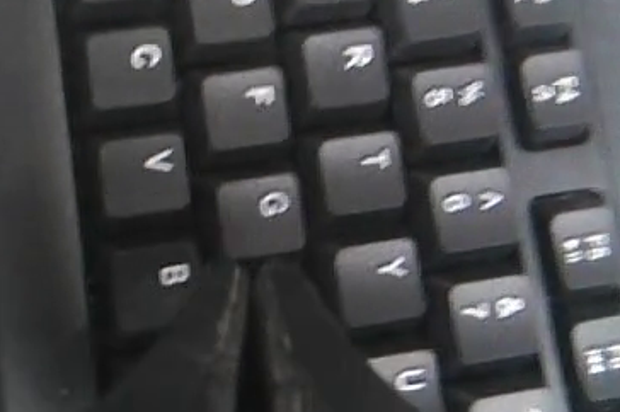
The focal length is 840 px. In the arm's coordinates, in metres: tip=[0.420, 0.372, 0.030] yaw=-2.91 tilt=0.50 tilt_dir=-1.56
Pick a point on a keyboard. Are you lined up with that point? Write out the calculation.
Keyboard: pixel (21, 184)
Spot straight below the gripper: (232, 347)
Offset right in the image ~ -0.037 m
Offset up in the image ~ 0.027 m
Image right, in the arm's axes = (cos(yaw), sin(yaw)) = (cos(-2.91), sin(-2.91)) = (-0.973, -0.230)
Image up, in the arm's axes = (-sin(yaw), cos(yaw)) = (0.230, -0.973)
Move = offset right * image right + offset up * image up = -0.037 * (-0.973, -0.230) + 0.027 * (0.230, -0.973) = (0.042, -0.018) m
Goal = tip + move = (0.420, 0.372) + (0.042, -0.018) = (0.462, 0.354) m
Length of the move = sqrt(0.042**2 + (-0.018)**2) = 0.046 m
Lined up (within 0.02 m)? 0.046 >= 0.02, so no
